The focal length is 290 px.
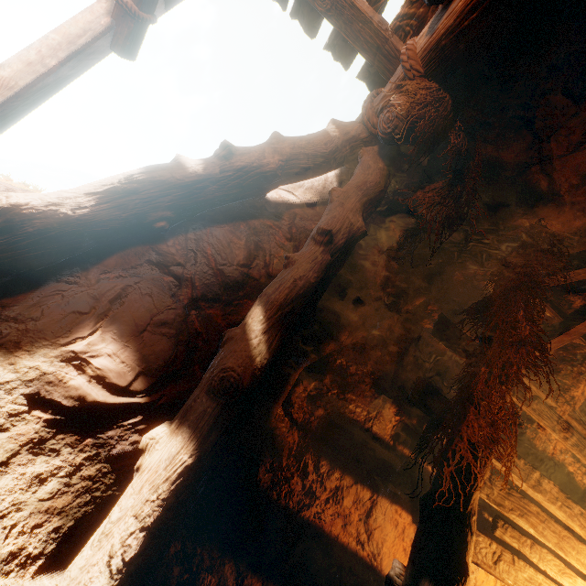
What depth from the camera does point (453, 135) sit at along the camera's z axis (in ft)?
8.23

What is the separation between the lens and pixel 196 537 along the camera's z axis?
6.79 feet

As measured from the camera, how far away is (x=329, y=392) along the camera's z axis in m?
2.67

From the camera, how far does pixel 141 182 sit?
2.01m

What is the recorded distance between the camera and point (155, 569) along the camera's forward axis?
5.19 ft

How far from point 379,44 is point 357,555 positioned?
15.2 ft

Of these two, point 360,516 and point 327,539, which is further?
point 360,516

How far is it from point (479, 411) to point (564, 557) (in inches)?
76.6

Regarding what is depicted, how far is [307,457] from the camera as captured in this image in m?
2.51

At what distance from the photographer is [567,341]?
3182 mm

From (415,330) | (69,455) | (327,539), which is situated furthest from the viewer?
(415,330)

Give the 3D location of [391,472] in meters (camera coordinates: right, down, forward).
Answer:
(0.91, 1.67, 2.72)

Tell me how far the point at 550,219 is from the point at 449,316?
1.42m

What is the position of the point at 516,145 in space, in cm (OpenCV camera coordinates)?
(200, -132, 262)

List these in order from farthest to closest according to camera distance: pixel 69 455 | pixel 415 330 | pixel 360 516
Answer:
1. pixel 415 330
2. pixel 360 516
3. pixel 69 455

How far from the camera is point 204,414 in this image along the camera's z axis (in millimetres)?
1736

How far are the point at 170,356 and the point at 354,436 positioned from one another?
182 centimetres

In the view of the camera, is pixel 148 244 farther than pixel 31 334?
Yes

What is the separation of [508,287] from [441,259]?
0.72 meters

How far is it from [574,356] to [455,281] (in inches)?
62.8

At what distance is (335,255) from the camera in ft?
7.73

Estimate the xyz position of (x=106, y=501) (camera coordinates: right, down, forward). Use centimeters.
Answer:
(-109, 122, 172)

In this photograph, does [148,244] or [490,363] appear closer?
[148,244]
